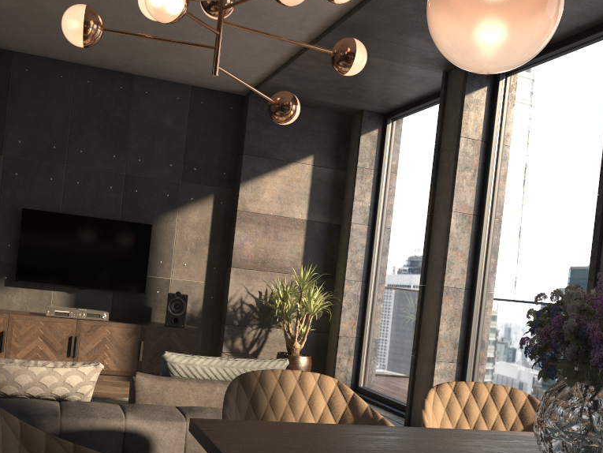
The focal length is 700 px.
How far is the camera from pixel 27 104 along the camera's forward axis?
22.4 feet

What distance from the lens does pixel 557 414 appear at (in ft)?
4.40

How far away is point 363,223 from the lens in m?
7.48

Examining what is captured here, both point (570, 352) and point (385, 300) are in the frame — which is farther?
point (385, 300)

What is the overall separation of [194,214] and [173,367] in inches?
188

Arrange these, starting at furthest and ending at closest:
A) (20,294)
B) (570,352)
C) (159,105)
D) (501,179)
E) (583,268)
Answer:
(159,105), (20,294), (501,179), (583,268), (570,352)

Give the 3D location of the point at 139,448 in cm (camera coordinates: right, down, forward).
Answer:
(-55, 75, 228)

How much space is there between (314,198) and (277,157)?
606 mm

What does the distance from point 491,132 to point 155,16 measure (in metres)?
3.43

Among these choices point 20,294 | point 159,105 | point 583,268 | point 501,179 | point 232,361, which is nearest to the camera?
point 232,361

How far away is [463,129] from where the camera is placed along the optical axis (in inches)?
225

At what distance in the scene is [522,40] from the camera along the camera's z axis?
1.25 metres

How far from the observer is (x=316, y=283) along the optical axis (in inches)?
278

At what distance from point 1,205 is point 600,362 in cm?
644

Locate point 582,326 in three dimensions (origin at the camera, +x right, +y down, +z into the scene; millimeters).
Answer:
(523, 187, 1308)

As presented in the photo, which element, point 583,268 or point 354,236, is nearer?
point 583,268

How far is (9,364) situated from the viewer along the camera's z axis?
2.35m

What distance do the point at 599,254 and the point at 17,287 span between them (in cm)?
522

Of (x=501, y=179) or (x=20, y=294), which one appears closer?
(x=501, y=179)

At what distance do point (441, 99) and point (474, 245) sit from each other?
1.29 meters

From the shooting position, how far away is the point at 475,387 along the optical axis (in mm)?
2260

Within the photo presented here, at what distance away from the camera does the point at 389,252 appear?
23.5 feet

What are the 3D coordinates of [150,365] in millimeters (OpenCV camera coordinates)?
(-1463, 1341, 6619)
